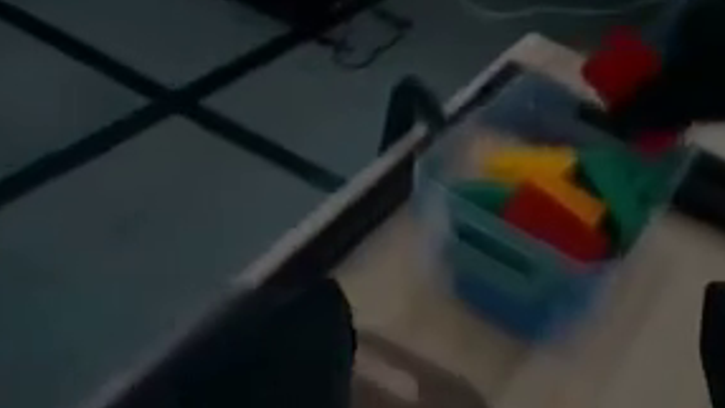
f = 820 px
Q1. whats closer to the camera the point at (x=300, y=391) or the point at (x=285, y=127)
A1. point at (x=300, y=391)

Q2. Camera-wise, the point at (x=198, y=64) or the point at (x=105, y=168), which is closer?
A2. point at (x=105, y=168)

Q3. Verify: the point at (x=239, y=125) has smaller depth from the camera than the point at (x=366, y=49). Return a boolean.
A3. True

